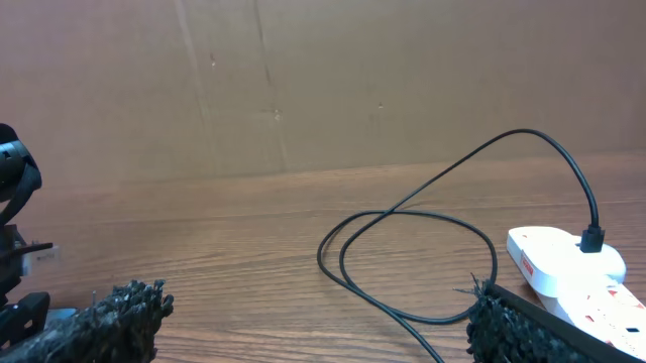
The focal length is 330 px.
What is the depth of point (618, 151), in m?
0.527
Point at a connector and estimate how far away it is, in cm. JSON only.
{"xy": [593, 236], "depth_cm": 28.4}
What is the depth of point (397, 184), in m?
0.533
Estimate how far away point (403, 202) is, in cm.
47.6
